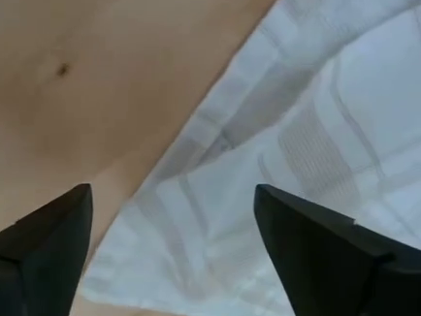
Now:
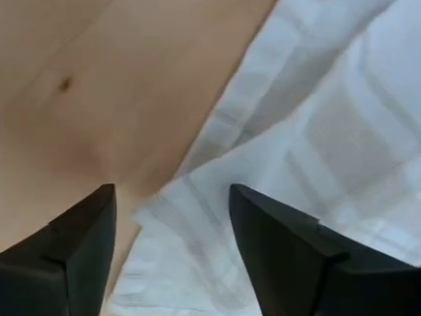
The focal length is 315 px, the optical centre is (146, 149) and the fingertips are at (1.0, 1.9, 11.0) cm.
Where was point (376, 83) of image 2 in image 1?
[341, 104]
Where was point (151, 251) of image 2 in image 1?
[126, 238]
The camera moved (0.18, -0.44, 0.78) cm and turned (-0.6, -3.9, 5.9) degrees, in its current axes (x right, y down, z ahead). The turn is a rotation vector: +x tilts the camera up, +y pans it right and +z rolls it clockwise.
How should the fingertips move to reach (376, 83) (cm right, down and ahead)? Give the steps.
In image 1: (341, 104)
Lens distortion: small
With the camera's turn undone = (341, 104) rotated by (0.6, 3.9, -5.9) degrees = (366, 77)
Shift in x = 366 − 376 = -10 px
Pixels from centre = 366 − 146 = 220 px
Depth = (focal length × move right − pixels from centre × move ahead) / shift = (315 × 0.18 − 220 × 0.78) / (-10) = (56.7 − 171.6) / (-10) = -114.9 / (-10) = 11.5 cm
Right of the camera = (x − centre x) × depth / focal length = (376 − 146) × 11.5 / 315 = 8.4 cm
Down from the camera = (y − centre y) × depth / focal length = (83 − 149) × 11.5 / 315 = -2.4 cm
From the fingertips = (right, down, depth) − fingertips = (8.4, -2.4, 11.5) − (1.0, 1.9, 11.0) = (7.4, -4.3, 0.5) cm
Would closing now pinch that exact spot? no
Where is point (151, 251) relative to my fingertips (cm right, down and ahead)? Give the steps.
In image 1: (126, 238)
Lens distortion: small
With the camera's turn undone = (126, 238) rotated by (0.6, 3.9, -5.9) degrees = (157, 235)
Shift in y = 235 − 251 = -16 px
Pixels from centre = 235 − 149 = 86 px
Depth = (focal length × move down − pixels from centre × move ahead) / shift = (315 × (-0.44) − 86 × 0.78) / (-16) = (-138.6 − 67.08) / (-16) = -205.68 / (-16) = 12.9 cm
Right of the camera = (x − centre x) × depth / focal length = (151 − 146) × 12.9 / 315 = 0.2 cm
Down from the camera = (y − centre y) × depth / focal length = (251 − 149) × 12.9 / 315 = 4.2 cm
From the fingertips = (right, down, depth) − fingertips = (0.2, 4.2, 12.9) − (1.0, 1.9, 11.0) = (-0.8, 2.3, 1.9) cm
Would closing now pinch that exact spot? no
